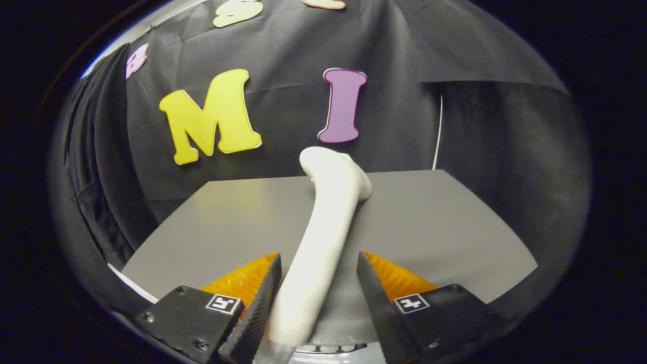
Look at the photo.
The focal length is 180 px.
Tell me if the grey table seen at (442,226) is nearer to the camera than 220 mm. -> Yes.
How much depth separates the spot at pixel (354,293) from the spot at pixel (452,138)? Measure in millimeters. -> ~342 mm.
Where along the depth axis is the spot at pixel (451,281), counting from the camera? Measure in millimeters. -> ~91 mm.
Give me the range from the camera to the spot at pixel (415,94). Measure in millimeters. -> ~462 mm.
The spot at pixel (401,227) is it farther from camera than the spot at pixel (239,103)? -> No.
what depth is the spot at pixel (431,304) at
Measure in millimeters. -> ~54 mm.
